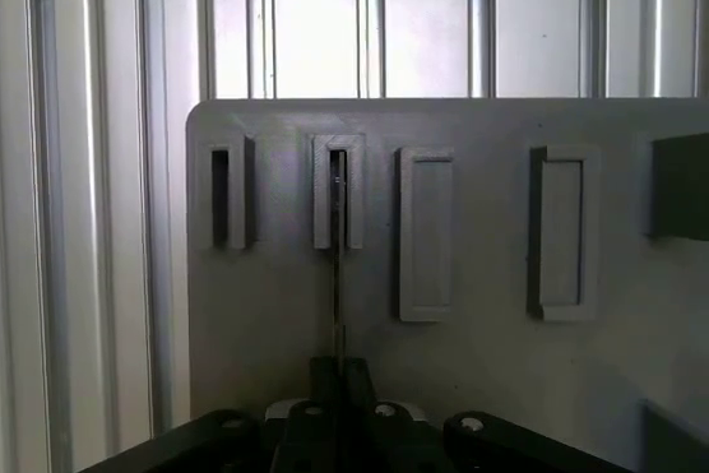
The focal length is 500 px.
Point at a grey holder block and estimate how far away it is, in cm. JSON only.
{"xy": [562, 251], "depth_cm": 16.7}
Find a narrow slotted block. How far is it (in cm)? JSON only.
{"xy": [426, 168], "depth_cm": 16.7}
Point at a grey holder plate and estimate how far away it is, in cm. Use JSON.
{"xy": [514, 295], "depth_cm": 17.5}
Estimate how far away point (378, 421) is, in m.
0.104
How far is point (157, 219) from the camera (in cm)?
18.6
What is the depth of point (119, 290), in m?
0.186
